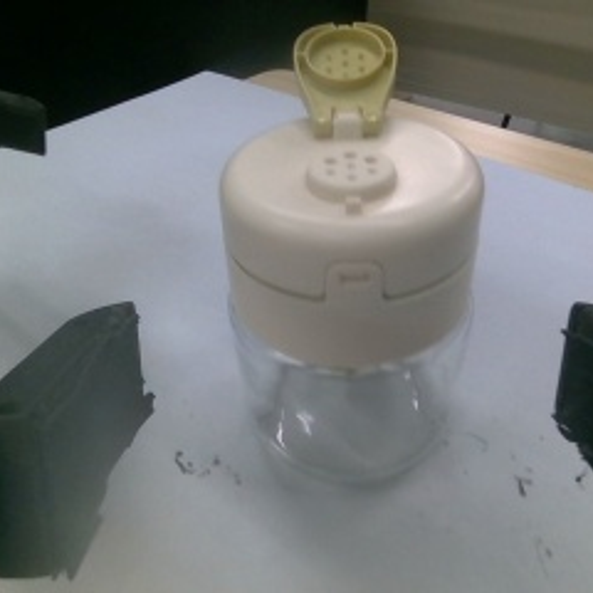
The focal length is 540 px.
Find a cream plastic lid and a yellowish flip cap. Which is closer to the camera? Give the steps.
Cream plastic lid: pixel (352, 233), depth: about 13.3 cm
Yellowish flip cap: pixel (347, 63), depth: about 17.6 cm
Depths: 13.3 < 17.6
Closer: cream plastic lid
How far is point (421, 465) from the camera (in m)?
0.207
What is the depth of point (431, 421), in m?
0.223
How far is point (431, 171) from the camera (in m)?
0.148
